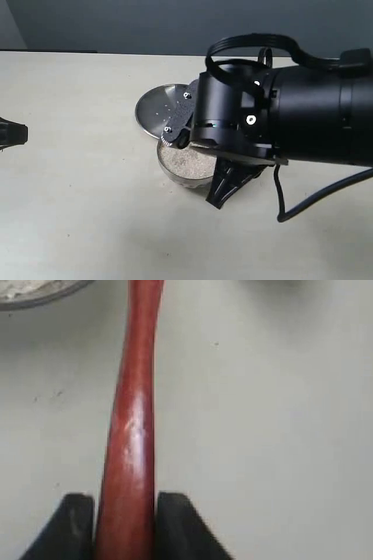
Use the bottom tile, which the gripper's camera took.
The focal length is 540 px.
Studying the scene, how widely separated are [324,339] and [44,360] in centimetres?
23.2

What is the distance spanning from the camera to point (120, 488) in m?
0.10

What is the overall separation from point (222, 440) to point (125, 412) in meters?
0.26

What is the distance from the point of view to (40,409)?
26.7 cm

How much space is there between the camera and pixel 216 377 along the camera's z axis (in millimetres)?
347

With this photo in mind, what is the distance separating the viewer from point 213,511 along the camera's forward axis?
381 mm

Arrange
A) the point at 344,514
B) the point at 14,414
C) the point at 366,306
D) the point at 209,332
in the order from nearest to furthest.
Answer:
the point at 14,414
the point at 209,332
the point at 366,306
the point at 344,514

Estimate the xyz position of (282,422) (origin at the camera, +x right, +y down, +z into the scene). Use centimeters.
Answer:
(7.0, 0.2, 40.6)

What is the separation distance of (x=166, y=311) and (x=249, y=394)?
0.320 feet

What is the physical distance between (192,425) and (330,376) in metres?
0.14

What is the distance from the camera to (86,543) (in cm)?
9.5

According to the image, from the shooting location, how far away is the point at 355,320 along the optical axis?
0.43 meters

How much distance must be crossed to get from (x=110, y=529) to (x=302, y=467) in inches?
13.92

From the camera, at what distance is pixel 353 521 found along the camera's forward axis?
517 mm

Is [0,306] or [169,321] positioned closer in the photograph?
[0,306]

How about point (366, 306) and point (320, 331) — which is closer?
point (320, 331)

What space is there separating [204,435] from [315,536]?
180 mm

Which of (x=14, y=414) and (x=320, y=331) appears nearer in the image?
(x=14, y=414)

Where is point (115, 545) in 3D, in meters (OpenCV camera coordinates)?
(-0.013, 0.023, 0.100)

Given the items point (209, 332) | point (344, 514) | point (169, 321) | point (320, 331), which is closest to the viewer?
point (169, 321)

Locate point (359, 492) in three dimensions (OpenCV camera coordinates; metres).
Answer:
(0.153, 0.064, 0.509)

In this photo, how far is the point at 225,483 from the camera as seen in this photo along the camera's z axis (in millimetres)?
382

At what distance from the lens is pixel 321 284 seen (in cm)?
39.4
